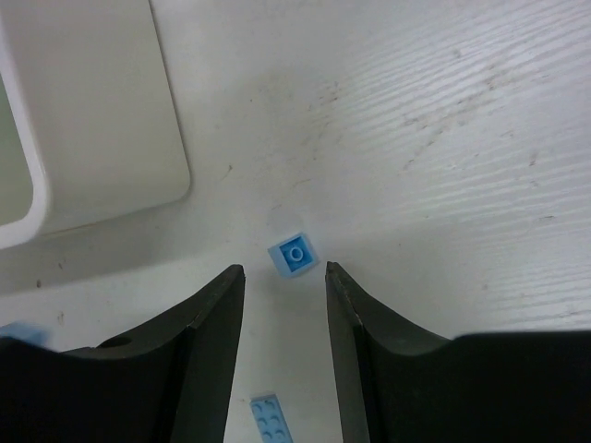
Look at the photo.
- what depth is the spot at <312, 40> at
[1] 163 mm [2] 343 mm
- [1] 163 mm
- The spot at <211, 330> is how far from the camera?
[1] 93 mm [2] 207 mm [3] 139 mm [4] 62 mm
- [1] 93 mm
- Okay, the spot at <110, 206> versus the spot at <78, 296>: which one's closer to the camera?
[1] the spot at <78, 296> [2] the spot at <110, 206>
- [2] the spot at <110, 206>
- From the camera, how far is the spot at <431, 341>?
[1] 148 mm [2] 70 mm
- [2] 70 mm
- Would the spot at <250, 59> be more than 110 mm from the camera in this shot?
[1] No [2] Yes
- [2] Yes
